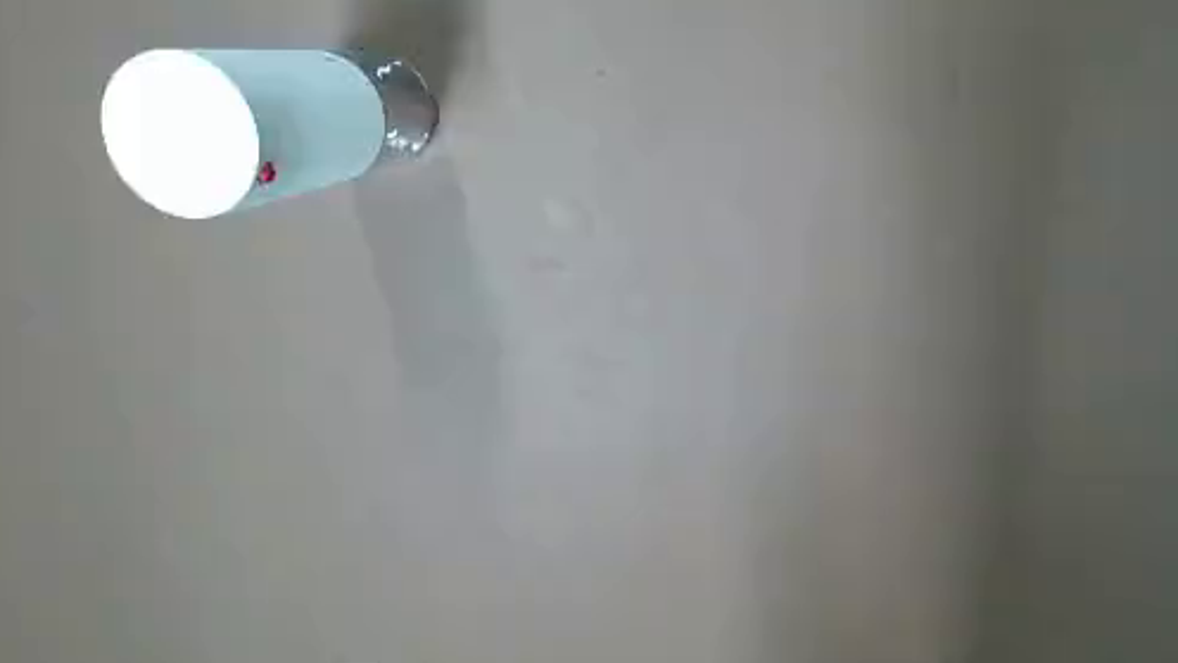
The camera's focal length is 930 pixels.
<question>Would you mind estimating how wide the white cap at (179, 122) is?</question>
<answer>57 millimetres</answer>
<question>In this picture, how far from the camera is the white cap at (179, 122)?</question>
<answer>328 millimetres</answer>
